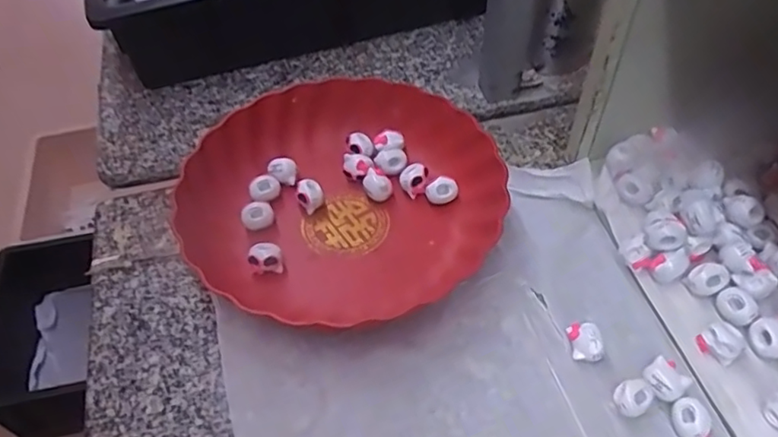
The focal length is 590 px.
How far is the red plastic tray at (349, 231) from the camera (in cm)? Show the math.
Edge pixels: (173, 201), (510, 201)
Physical size ≈ 26.7 cm
Apparent size = 510 - 173 = 337 px
Depth = focal length * physical size / apparent size = 590 * 26.7 / 337 = 46.7 cm
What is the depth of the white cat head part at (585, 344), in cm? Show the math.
Edge pixels: (587, 321), (587, 362)
Physical size ≈ 2.7 cm
Apparent size = 362 - 321 = 41 px
Depth = focal length * physical size / apparent size = 590 * 2.7 / 41 = 38.9 cm
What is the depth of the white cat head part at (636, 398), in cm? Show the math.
Edge pixels: (612, 398), (654, 398)
Physical size ≈ 2.6 cm
Apparent size = 654 - 612 = 42 px
Depth = focal length * physical size / apparent size = 590 * 2.6 / 42 = 36.5 cm
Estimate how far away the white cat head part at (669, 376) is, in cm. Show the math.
Edge pixels: (650, 363), (682, 396)
Physical size ≈ 3.0 cm
Apparent size = sqrt((682 - 650)^2 + (396 - 363)^2) = 46 px
Depth = focal length * physical size / apparent size = 590 * 3.0 / 46 = 38.5 cm
